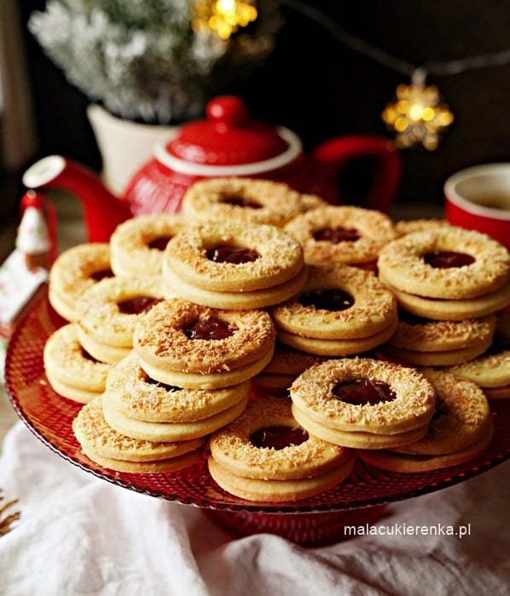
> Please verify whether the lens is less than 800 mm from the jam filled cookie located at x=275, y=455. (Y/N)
Y.
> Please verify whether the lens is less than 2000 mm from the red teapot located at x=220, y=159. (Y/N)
Y.
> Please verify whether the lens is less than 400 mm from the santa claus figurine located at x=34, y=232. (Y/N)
N.
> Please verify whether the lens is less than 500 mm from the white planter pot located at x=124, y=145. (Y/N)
N.
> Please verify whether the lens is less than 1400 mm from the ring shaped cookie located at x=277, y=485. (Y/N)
Y.
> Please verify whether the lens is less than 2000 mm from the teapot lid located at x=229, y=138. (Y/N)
Y.
